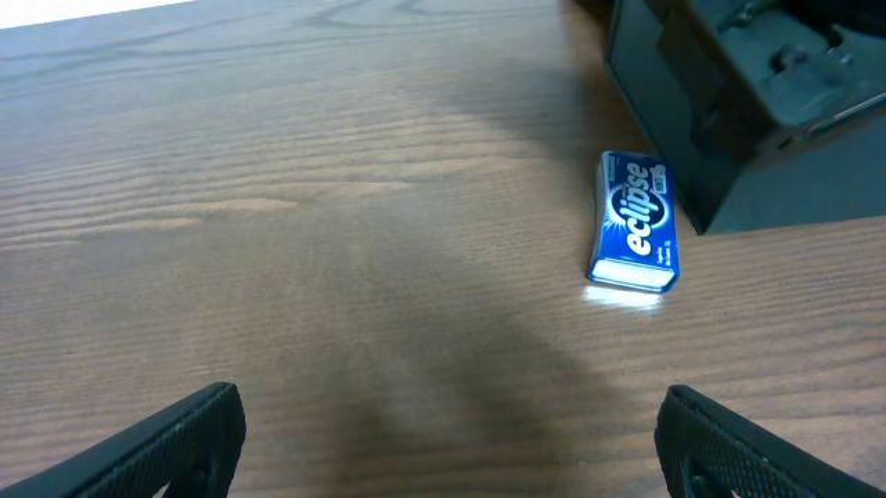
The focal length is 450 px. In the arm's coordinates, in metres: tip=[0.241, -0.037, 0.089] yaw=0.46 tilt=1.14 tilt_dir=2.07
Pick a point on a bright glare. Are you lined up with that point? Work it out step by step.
Bright glare: at (607, 296)
Where the gripper would land, going straight down: below the picture
Gap right in the picture: about 0.075 m
Gap up in the picture: about 0.093 m
Picture right, in the arm's axes = (cos(yaw), sin(yaw)) = (cos(0.46), sin(0.46)) = (0.896, 0.444)
Picture up, in the arm's axes = (-sin(yaw), cos(yaw)) = (-0.444, 0.896)
Move = gap right * picture right + gap up * picture up = 0.075 * (0.896, 0.444) + 0.093 * (-0.444, 0.896) = (0.026, 0.117) m
New position = tip + move = (0.241, -0.037) + (0.026, 0.117) = (0.267, 0.080) m
Distance to move = sqrt(0.026^2 + 0.117^2) = 0.120 m
Lined up (within 0.02 m)? 0.120 >= 0.02, so no
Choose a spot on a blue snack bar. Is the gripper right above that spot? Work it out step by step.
Blue snack bar: at (634, 262)
Where the gripper would land, going straight down: below the picture
Gap right in the picture: about 0.084 m
Gap up in the picture: about 0.097 m
Picture right, in the arm's axes = (cos(yaw), sin(yaw)) = (cos(0.46), sin(0.46)) = (0.896, 0.444)
Picture up, in the arm's axes = (-sin(yaw), cos(yaw)) = (-0.444, 0.896)
Move = gap right * picture right + gap up * picture up = 0.084 * (0.896, 0.444) + 0.097 * (-0.444, 0.896) = (0.032, 0.124) m
New position = tip + move = (0.241, -0.037) + (0.032, 0.124) = (0.273, 0.087) m
Distance to move = sqrt(0.032^2 + 0.124^2) = 0.128 m
Lined up (within 0.02 m)? 0.128 >= 0.02, so no
